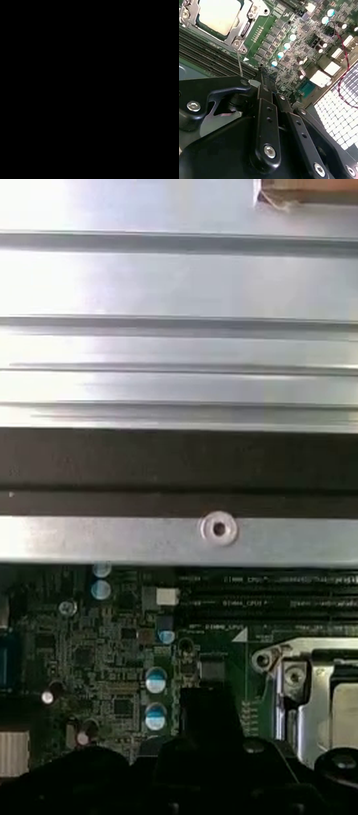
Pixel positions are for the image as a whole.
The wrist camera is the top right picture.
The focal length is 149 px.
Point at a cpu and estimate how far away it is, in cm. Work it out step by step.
Location: (218, 15)
Opposite edges: (198, 17), (236, 17)
Apparent size = 236 − 198 = 38 px
Actual size ≈ 4.5 cm
Depth = focal length × actual size ÷ apparent size = 149 × 4.5 ÷ 38 = 17.6 cm
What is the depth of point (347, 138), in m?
0.138
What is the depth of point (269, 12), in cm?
17.6
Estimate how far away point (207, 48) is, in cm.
20.1
